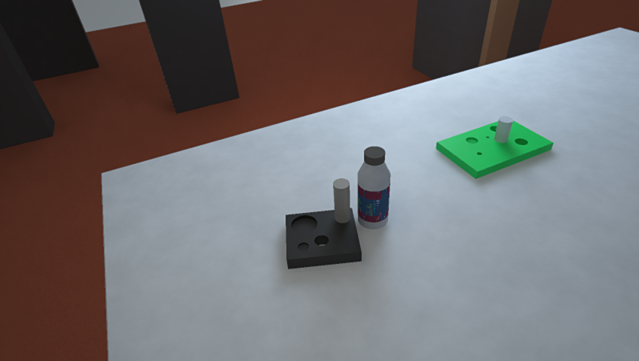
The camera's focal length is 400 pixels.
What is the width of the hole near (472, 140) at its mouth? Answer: 2.3 cm
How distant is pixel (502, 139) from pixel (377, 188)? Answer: 33.2 cm
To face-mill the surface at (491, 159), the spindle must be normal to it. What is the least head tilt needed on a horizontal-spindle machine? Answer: 90 degrees
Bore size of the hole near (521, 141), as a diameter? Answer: 2.3 cm
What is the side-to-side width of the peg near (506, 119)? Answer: 2.5 cm
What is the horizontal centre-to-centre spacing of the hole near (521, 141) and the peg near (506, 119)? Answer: 3.6 cm
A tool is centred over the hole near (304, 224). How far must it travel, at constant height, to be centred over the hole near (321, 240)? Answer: 4.4 cm
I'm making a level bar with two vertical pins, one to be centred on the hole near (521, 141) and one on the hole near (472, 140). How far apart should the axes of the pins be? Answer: 8.9 cm
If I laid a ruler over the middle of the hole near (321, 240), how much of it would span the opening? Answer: 2.1 cm
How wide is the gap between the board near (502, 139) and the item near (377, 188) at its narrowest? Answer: 18.5 cm
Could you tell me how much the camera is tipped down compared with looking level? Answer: 38 degrees
